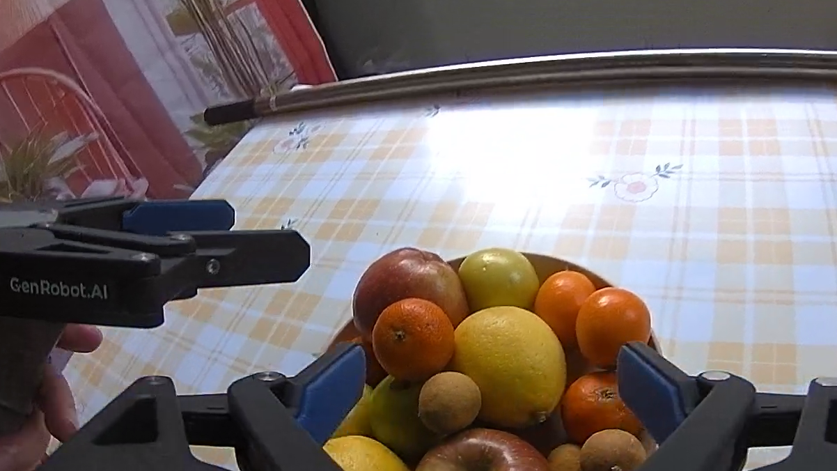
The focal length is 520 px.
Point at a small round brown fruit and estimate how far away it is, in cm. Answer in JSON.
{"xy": [450, 395], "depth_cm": 20.9}
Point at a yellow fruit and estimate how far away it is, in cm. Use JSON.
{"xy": [509, 351], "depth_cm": 22.8}
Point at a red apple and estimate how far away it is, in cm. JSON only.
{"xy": [478, 458], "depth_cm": 19.2}
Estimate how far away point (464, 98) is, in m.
0.529
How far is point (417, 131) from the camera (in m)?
0.508
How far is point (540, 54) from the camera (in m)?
1.597
